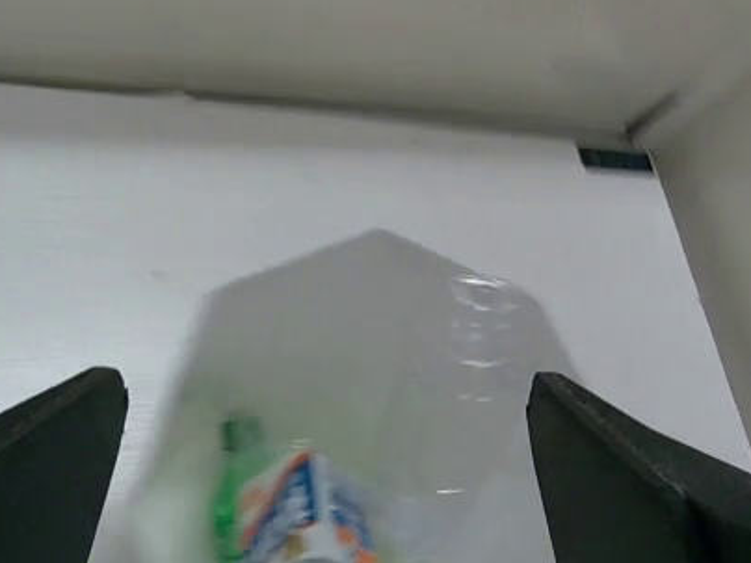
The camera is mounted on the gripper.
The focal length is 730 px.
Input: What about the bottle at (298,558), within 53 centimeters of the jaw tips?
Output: yes
